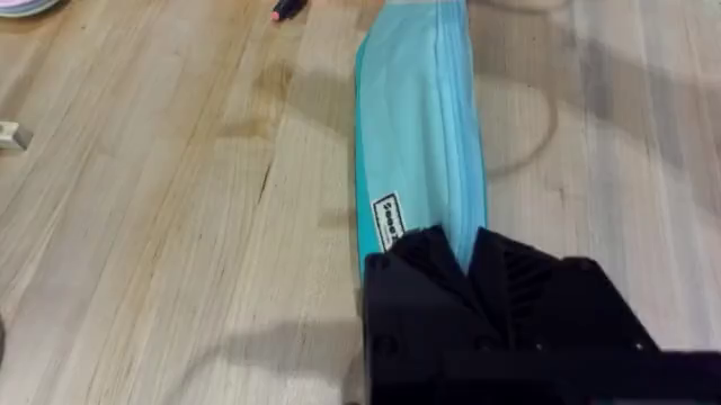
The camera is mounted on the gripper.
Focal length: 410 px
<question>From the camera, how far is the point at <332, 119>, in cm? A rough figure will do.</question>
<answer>32 cm</answer>
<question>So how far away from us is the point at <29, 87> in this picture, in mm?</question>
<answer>334 mm</answer>
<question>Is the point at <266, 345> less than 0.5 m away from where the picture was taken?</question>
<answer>Yes</answer>
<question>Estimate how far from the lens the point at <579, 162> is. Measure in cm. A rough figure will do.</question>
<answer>30 cm</answer>
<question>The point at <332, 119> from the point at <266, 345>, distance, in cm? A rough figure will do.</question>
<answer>17 cm</answer>
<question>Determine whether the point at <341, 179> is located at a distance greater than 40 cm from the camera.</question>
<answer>No</answer>
